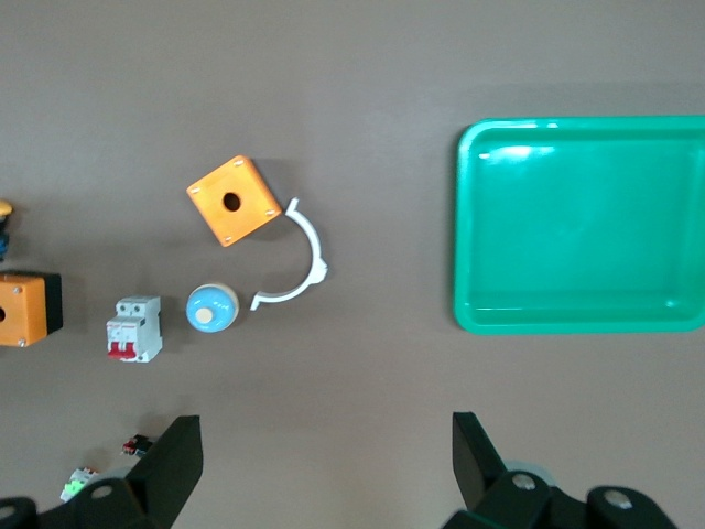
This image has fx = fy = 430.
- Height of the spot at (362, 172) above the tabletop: 0 centimeters
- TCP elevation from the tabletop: 39 centimeters
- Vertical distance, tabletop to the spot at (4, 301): 6 centimeters
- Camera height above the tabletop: 54 centimeters
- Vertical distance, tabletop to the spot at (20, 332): 6 centimeters
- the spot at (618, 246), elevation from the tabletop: 0 centimeters
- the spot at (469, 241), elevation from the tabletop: 2 centimeters
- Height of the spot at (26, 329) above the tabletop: 6 centimeters
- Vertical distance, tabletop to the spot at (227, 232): 6 centimeters
